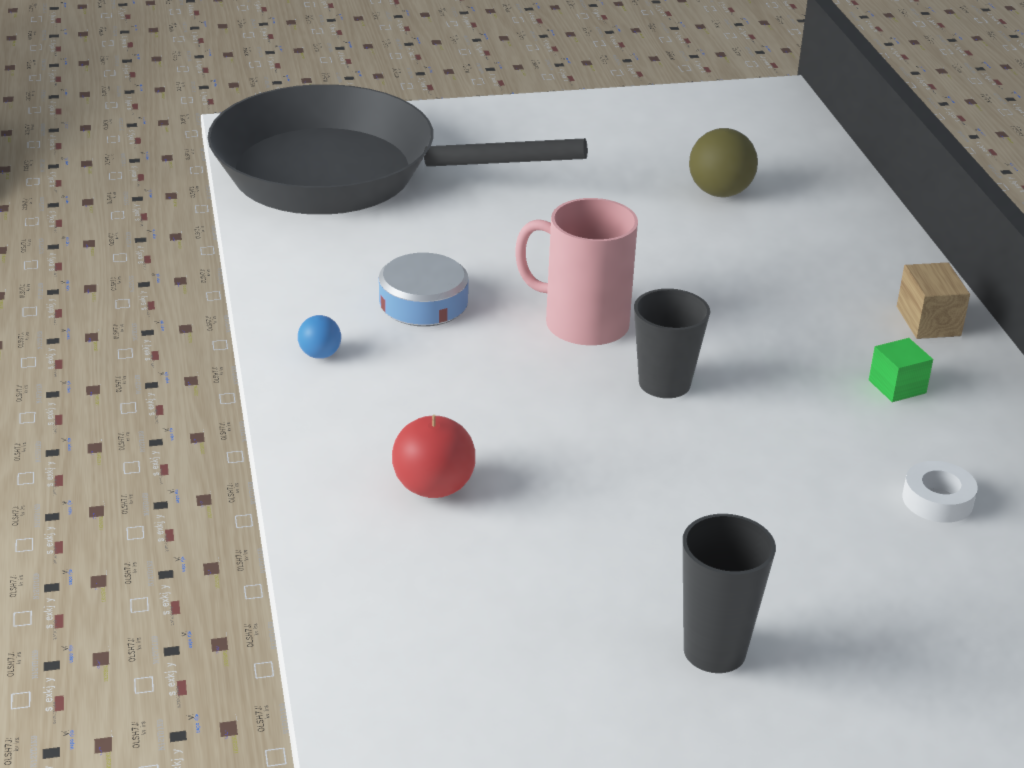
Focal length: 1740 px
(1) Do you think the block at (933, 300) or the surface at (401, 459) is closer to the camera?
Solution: surface at (401, 459)
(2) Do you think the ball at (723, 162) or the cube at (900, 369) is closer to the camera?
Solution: cube
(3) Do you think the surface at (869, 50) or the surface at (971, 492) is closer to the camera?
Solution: surface at (971, 492)
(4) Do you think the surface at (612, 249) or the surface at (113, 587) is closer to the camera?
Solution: surface at (612, 249)
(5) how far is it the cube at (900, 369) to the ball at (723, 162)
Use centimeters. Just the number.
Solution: 37
